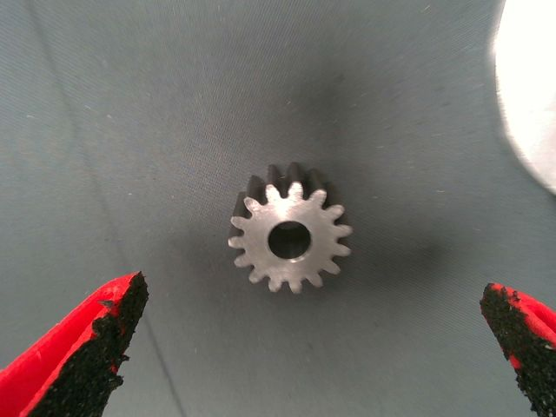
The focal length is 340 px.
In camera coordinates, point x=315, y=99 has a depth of 12.4 centimeters.
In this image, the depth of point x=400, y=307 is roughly 16.3 centimeters.
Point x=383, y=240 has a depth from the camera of 14.8 centimeters.
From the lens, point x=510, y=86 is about 11.7 centimeters away.
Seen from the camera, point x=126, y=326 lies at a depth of 8.3 centimeters.
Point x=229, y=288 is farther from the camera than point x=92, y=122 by 3.1 centimeters.
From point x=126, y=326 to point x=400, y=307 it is 12.5 centimeters.
